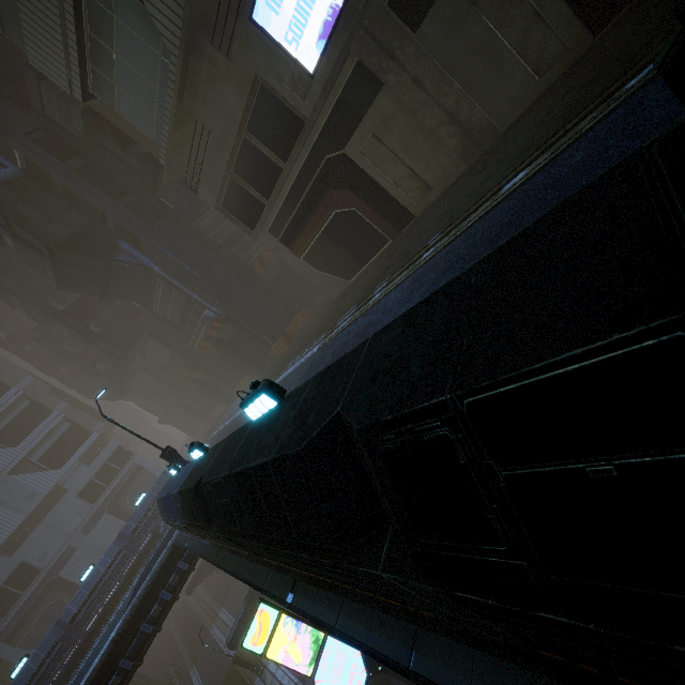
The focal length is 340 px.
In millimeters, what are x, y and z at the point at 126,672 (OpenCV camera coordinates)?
(-9765, 14951, 15508)

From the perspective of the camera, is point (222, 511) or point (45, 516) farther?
point (45, 516)

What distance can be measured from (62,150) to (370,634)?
109 feet

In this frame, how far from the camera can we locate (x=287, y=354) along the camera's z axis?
81.8 ft

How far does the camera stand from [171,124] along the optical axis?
16.7m

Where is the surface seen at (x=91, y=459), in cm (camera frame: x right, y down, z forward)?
(-3774, 1762, 5150)

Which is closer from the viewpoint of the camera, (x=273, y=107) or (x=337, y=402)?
(x=337, y=402)

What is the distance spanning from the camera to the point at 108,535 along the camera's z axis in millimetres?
46938

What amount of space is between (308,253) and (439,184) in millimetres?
8455

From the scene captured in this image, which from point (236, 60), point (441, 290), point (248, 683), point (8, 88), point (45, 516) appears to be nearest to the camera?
point (441, 290)

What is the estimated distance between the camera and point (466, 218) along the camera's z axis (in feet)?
33.1

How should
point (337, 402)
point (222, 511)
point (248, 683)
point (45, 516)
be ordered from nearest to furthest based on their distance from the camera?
point (337, 402), point (222, 511), point (248, 683), point (45, 516)

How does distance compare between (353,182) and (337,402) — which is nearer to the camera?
(337,402)

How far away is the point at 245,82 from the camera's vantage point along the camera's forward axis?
14508 mm

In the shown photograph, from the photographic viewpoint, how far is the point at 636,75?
675 cm

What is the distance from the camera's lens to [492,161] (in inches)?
442

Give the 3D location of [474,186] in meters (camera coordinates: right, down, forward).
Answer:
(4.30, -5.07, 11.15)

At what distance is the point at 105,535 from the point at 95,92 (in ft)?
172

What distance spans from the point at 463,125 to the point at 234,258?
19.6m

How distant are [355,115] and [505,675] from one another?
644 inches

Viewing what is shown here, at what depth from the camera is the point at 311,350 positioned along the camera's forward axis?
17859mm

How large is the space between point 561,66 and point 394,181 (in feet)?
21.4

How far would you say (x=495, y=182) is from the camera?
9.69m
